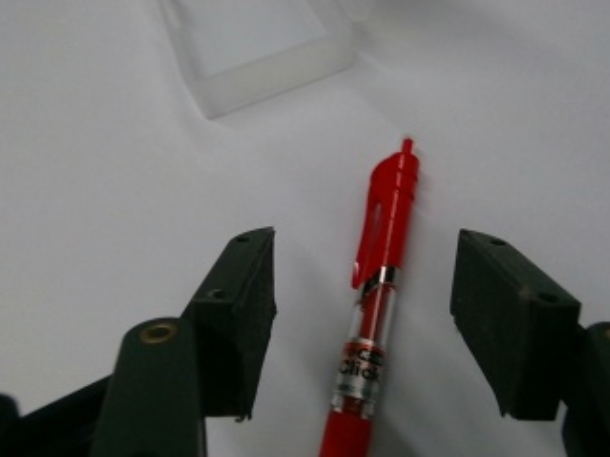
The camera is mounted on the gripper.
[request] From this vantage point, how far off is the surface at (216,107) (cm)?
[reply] 18 centimetres
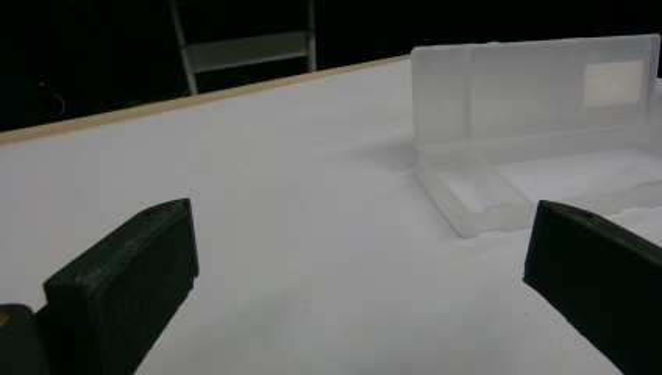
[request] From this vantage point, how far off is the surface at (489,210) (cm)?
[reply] 20 centimetres
